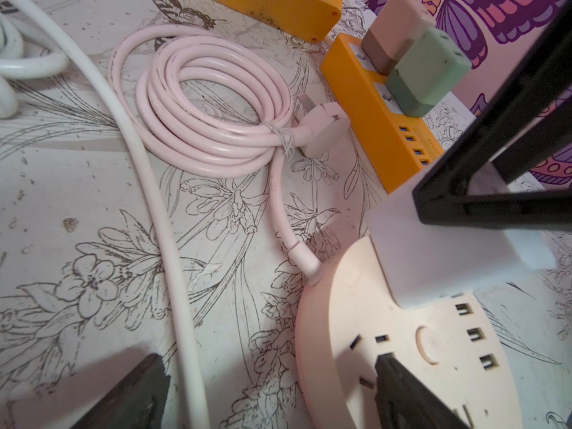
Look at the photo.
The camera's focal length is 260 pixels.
**Does the hand's line of travel pass the socket located at (430, 357) at a distance of 3.8 centimeters or less? Return a boolean.**
false

**Report the distance the socket located at (430, 357) lies ahead of the fingertips along the gripper's heading. (in centimetres) Digits only.**
0.8

